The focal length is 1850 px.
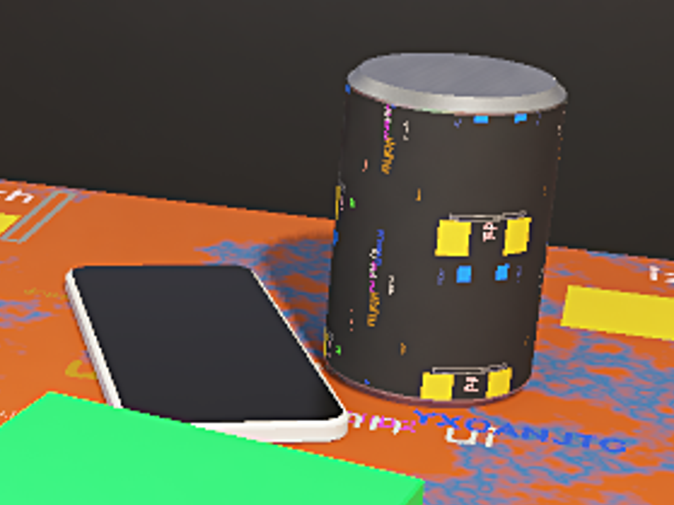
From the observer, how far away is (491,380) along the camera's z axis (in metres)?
0.647

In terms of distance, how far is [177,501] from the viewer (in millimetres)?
457

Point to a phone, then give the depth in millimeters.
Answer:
[204,351], 659 millimeters

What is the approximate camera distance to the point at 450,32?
1.093 metres

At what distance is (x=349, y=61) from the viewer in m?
1.108

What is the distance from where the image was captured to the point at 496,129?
61.5 centimetres

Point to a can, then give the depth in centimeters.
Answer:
[443,228], 62.4 centimeters
